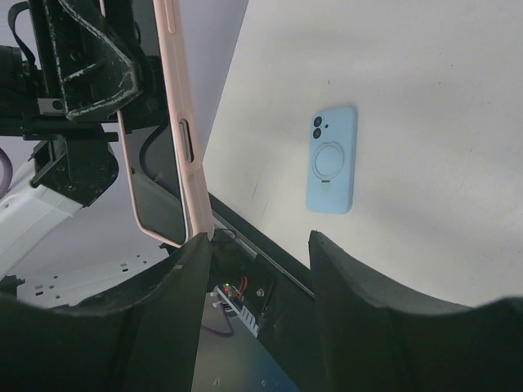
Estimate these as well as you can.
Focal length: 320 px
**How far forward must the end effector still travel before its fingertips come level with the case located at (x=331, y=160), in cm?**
25.1

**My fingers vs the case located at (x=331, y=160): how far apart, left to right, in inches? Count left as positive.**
-3.9

